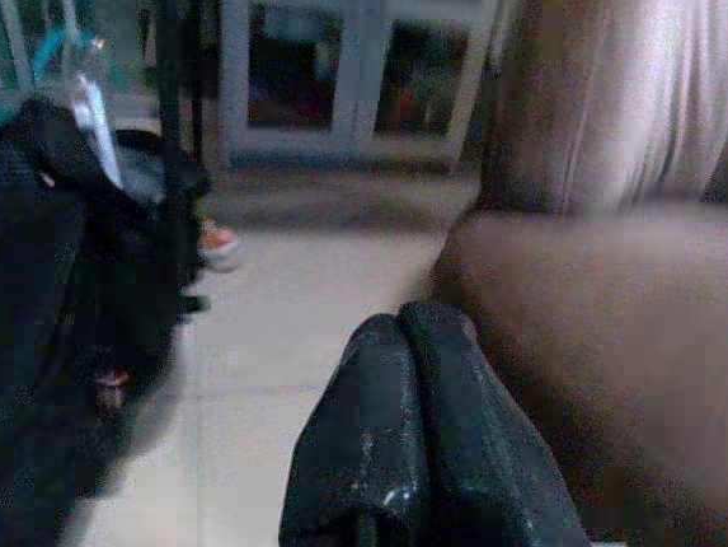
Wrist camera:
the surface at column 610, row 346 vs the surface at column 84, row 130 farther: the surface at column 84, row 130
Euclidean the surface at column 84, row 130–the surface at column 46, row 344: 47.5 cm
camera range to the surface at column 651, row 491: 32.0 cm
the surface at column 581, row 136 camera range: 48.1 cm
